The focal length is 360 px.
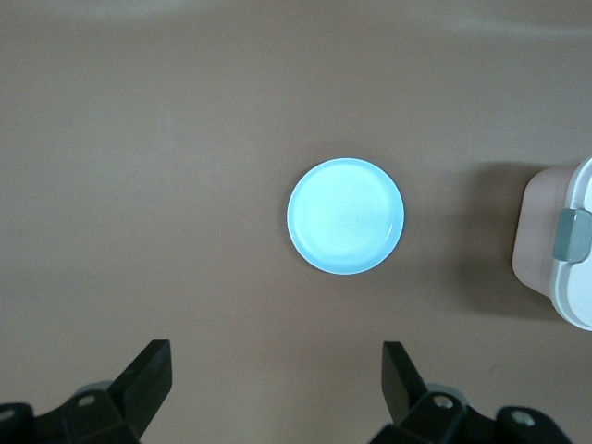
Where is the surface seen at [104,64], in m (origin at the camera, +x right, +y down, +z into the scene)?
(-0.307, -0.256, 0.562)

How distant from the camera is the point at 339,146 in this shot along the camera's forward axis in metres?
0.578

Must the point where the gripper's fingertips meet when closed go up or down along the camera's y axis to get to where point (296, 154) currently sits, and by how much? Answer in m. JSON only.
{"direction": "up", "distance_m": 0.177}

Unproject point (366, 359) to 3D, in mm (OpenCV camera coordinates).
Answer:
(117, 230, 616)

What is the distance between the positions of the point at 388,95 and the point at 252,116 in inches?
8.57

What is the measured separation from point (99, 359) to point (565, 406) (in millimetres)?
820

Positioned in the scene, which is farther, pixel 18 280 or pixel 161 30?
pixel 18 280

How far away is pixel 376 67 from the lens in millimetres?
565

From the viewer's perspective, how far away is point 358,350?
61.4 centimetres

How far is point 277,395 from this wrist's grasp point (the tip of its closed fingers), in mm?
514

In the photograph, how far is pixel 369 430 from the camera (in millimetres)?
630

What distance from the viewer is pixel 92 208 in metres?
0.586

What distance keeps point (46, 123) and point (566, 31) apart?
2.751 feet

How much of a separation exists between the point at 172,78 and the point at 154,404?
545mm

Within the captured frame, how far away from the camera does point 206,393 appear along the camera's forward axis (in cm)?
62.1

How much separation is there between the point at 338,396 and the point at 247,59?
58.2cm

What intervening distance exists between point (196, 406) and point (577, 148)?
0.775m

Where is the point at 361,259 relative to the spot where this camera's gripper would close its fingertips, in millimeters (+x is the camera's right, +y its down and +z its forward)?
(113, -7, 426)

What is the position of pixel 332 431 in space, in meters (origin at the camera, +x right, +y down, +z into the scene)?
(0.059, 0.364, 0.630)

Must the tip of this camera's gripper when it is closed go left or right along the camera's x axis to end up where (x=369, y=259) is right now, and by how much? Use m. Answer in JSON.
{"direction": "right", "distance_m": 0.126}

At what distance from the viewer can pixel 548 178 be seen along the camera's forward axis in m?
0.522

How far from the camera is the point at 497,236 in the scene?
59.4cm

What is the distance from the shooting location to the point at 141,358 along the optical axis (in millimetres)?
131

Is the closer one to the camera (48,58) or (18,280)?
(48,58)

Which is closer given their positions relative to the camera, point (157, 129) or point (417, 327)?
point (157, 129)
